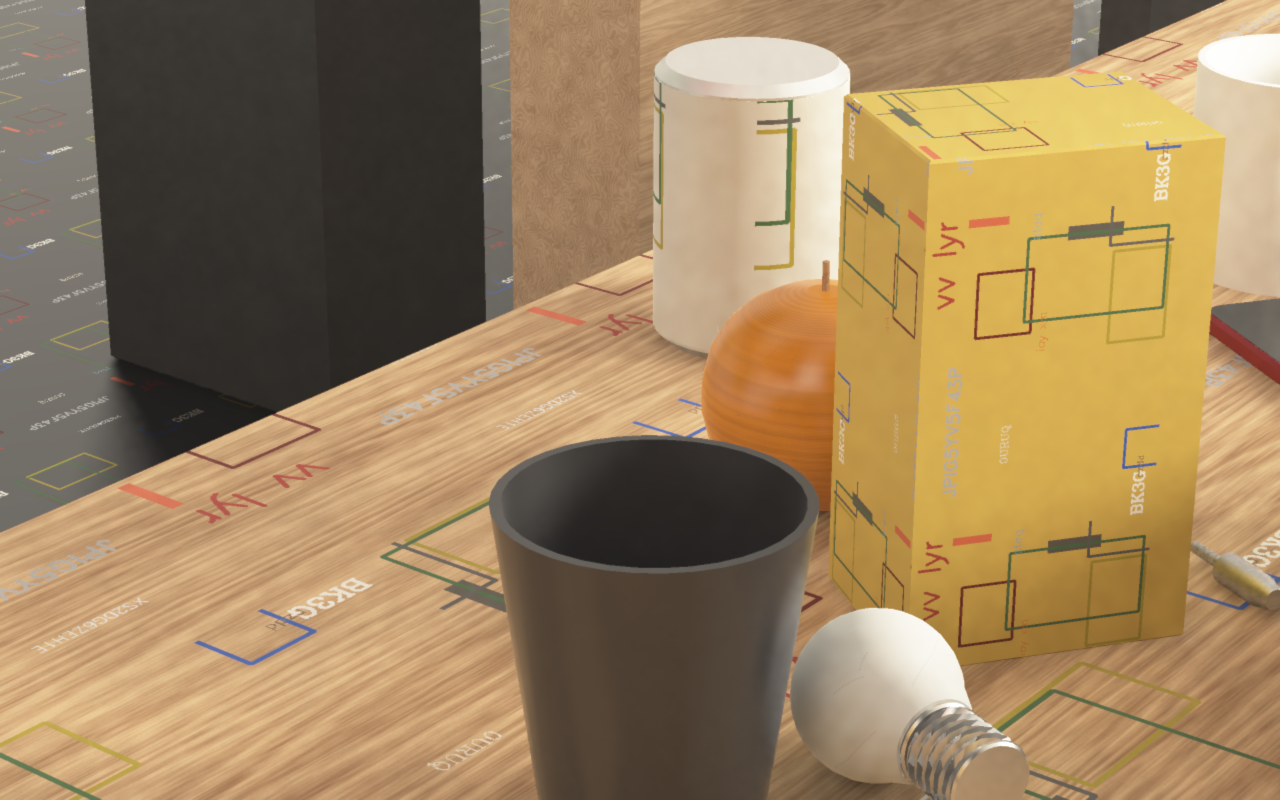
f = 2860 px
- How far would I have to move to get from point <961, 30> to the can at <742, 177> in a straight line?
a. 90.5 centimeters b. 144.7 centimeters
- b.
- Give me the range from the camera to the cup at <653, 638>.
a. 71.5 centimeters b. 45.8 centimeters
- a.
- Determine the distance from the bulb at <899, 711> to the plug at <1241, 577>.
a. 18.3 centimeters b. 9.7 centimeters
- a.
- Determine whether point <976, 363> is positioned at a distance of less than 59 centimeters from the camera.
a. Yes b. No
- b.
